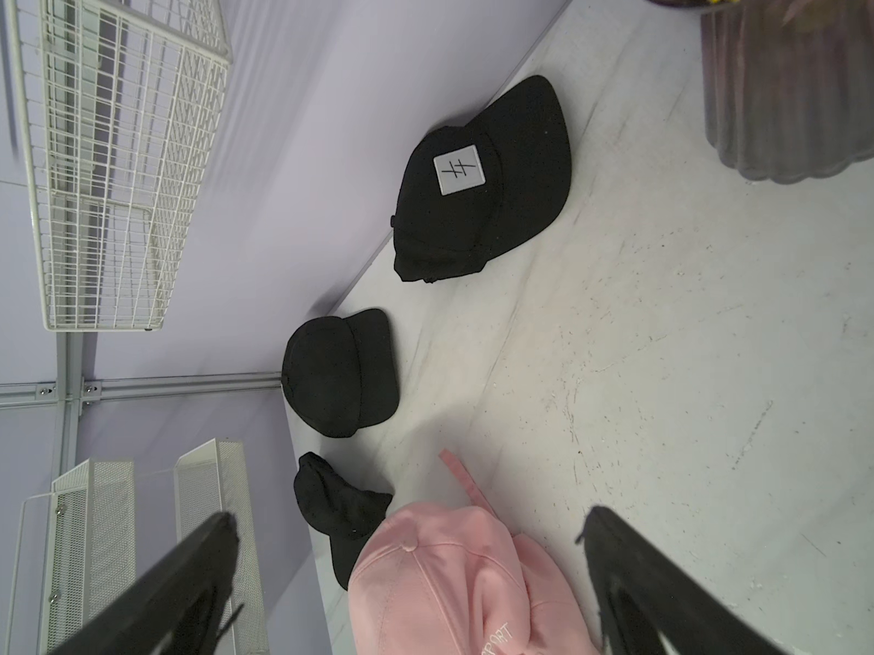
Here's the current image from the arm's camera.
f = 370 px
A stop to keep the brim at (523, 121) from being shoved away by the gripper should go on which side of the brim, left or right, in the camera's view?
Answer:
Right.
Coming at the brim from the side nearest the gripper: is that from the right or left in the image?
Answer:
Left.
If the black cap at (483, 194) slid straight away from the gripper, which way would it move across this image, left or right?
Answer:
Right.
